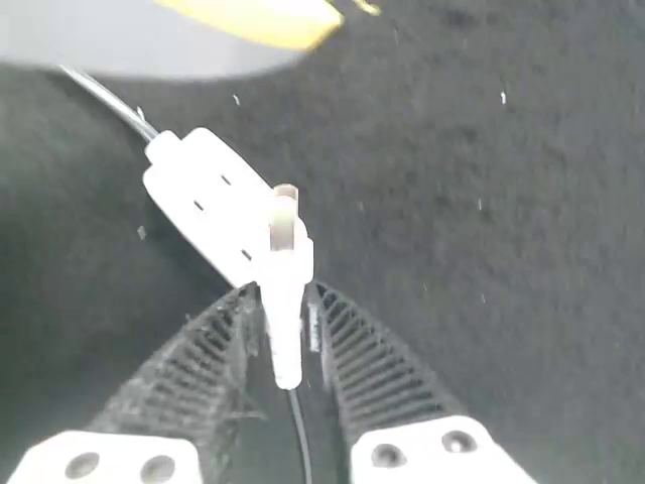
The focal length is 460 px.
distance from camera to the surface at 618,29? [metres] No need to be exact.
0.21 m
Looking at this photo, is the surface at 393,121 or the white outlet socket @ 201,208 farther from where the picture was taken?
the surface at 393,121
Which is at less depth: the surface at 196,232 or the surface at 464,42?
the surface at 196,232
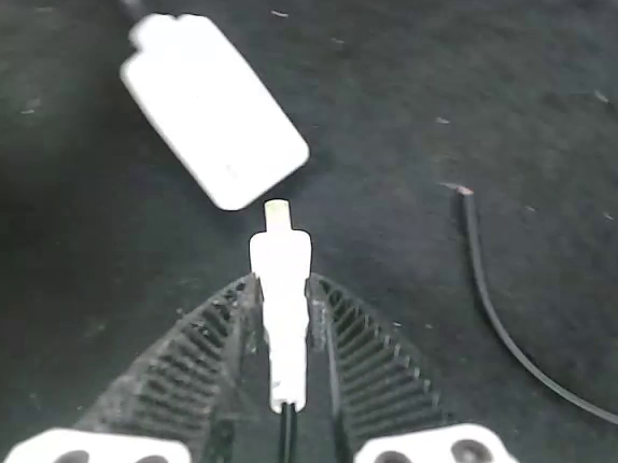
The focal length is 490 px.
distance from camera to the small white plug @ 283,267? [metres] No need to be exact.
0.13 m
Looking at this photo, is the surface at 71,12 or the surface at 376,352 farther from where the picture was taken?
the surface at 71,12
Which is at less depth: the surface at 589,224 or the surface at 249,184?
the surface at 249,184
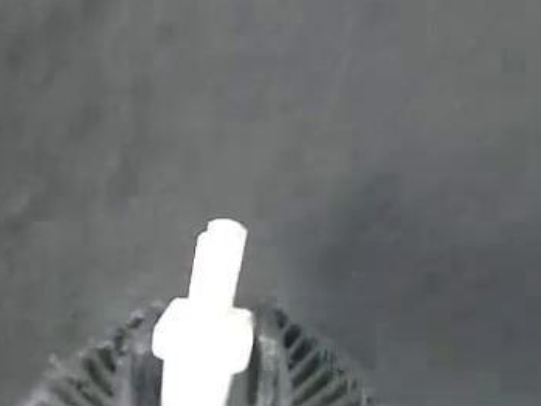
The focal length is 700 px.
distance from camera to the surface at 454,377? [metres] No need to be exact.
0.16 m
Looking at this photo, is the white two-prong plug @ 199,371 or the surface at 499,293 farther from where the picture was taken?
the surface at 499,293
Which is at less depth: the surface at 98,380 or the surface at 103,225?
the surface at 98,380
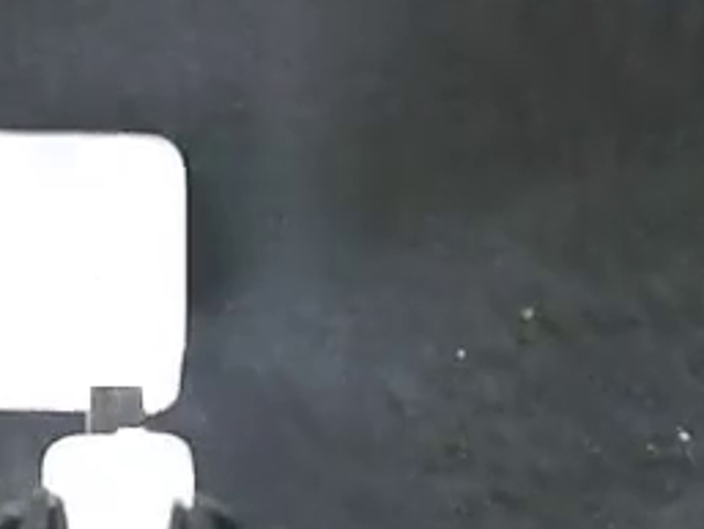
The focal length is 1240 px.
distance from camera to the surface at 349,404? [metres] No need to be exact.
0.18 m
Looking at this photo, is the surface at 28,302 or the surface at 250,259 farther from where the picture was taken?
the surface at 250,259
